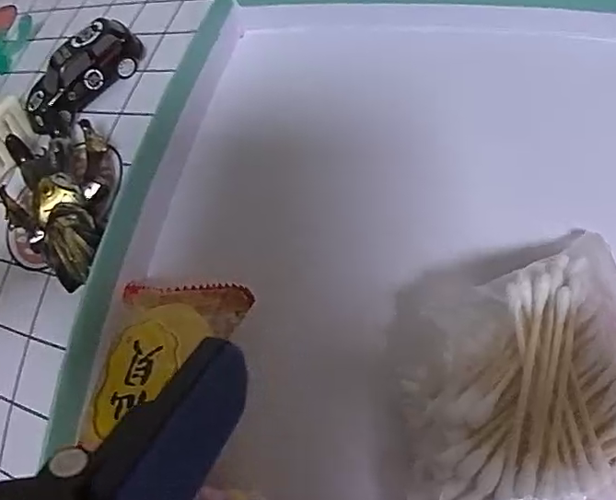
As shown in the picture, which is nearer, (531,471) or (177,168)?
(531,471)

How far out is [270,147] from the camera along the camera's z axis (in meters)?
0.233

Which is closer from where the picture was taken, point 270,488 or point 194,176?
point 270,488

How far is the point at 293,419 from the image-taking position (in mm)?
179

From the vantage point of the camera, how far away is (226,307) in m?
0.181

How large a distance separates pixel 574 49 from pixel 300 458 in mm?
204

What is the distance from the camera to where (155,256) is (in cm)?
22.1

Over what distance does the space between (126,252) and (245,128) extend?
76mm

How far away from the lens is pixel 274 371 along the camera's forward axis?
0.619 feet

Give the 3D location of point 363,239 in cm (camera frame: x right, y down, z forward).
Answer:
(2.0, -0.4, 20.2)

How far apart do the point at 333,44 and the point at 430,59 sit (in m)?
0.048

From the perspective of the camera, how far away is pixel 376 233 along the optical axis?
20.3cm

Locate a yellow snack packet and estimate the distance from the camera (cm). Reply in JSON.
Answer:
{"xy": [161, 339], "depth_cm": 16.9}

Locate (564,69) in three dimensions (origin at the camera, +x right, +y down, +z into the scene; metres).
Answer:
(0.109, -0.078, 0.217)

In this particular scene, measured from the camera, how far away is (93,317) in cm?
18.8

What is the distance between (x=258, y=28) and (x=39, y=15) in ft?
0.649

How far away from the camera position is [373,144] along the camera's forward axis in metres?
0.222

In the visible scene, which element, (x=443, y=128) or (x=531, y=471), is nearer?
(x=531, y=471)
